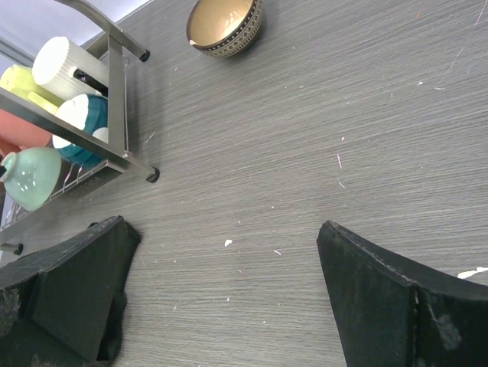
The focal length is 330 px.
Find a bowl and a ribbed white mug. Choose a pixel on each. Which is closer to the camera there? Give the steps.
Bowl: at (225, 21), depth ≈ 42.3 cm
Ribbed white mug: at (60, 57), depth ≈ 48.5 cm
Compare the depths: 42.3 < 48.5
Closer: bowl
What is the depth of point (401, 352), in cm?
8.0
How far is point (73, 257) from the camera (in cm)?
9.9
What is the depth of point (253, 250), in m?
0.363
